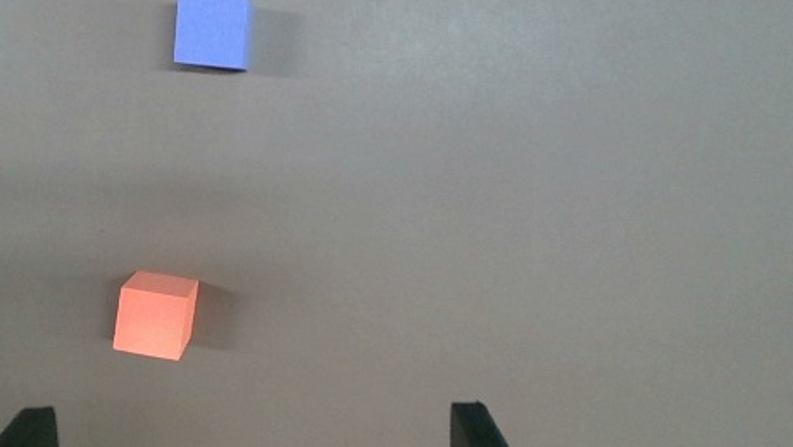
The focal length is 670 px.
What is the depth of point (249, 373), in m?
0.676
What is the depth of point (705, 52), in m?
0.623
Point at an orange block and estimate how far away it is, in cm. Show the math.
Position in the image: (154, 301)
Edge pixels: (149, 354), (161, 275)
Size in the image = √((161 − 149)² + (354 − 275)²) = 80 px
Actual size ≈ 7.3 cm
Distance from the camera = focal length × actual size / size in the image = 670 × 7.3 / 80 = 61.1 cm
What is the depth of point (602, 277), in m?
0.654
